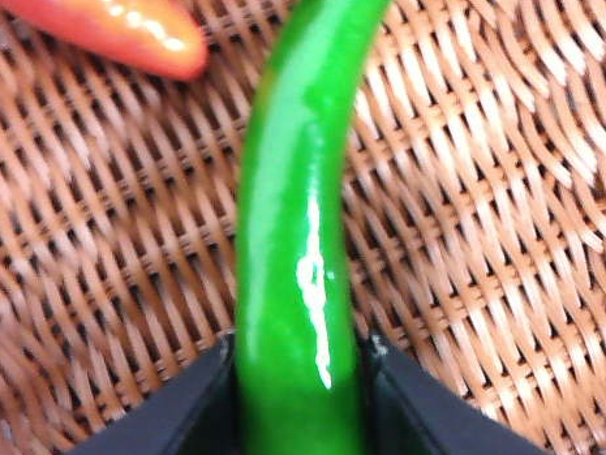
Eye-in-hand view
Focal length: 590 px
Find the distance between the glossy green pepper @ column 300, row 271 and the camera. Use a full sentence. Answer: The glossy green pepper @ column 300, row 271 is at a depth of 0.110 m.
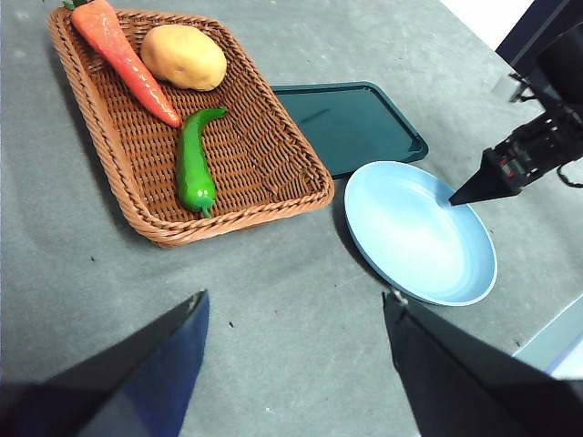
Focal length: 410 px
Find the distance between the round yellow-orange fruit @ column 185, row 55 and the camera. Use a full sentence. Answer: The round yellow-orange fruit @ column 185, row 55 is at a depth of 0.433 m.
